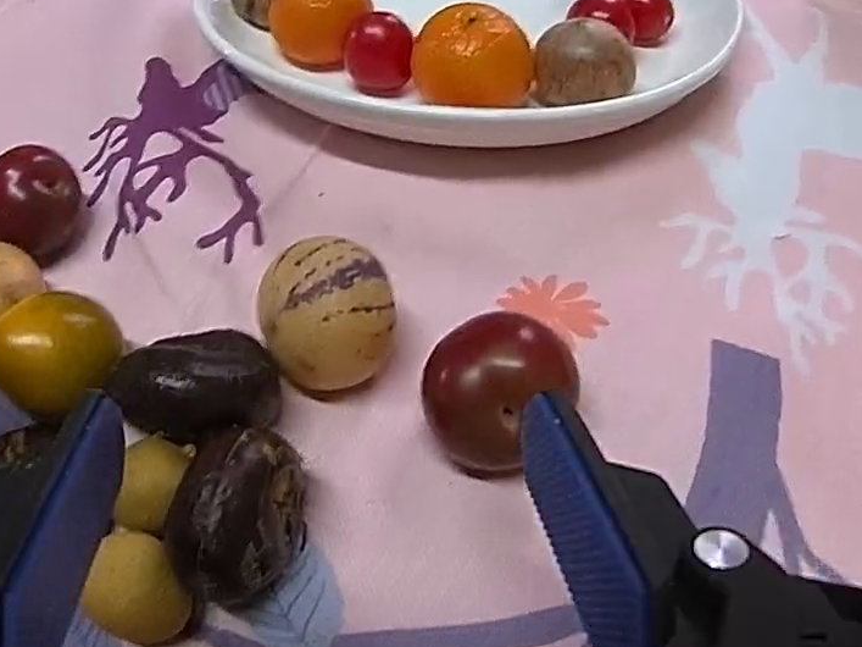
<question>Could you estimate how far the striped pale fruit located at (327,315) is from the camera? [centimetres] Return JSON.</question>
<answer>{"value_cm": 18.9}</answer>
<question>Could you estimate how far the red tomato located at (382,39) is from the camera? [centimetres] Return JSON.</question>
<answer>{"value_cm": 28.6}</answer>
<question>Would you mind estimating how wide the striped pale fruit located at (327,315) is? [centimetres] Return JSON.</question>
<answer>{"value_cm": 3.6}</answer>
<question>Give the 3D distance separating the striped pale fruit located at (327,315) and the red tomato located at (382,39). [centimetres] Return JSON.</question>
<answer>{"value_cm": 13.6}</answer>
